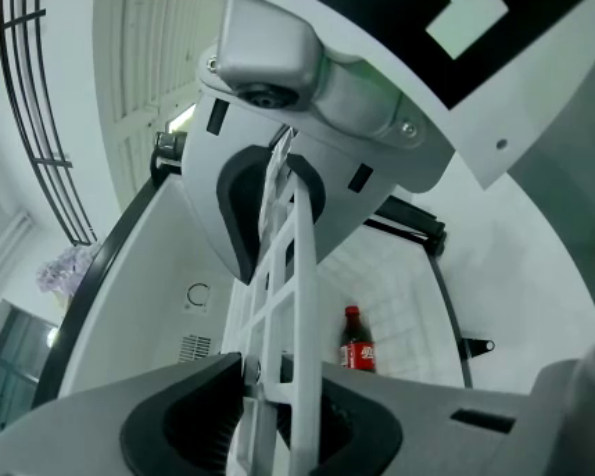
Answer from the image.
What distance is the surface at <129, 145> from the camera at? Use centimetres. Reply in plain English. The estimated depth of the surface at <129, 145> from the camera is 185.0 centimetres.
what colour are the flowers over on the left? the flowers are pale purple.
Please determine whether the surface at <93, 333> is closer to the camera than the surface at <451, 251>. True or false? True.
Assess if the surface at <297, 221> is at a larger distance from the camera than the surface at <389, 355>. True or false? False.
how far away is the red label seen at <361, 355> from the camera in this shot
Use centimetres. Reply in plain English. The red label seen at <361, 355> is at a depth of 32.7 centimetres.
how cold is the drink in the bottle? can't tell from a photo.
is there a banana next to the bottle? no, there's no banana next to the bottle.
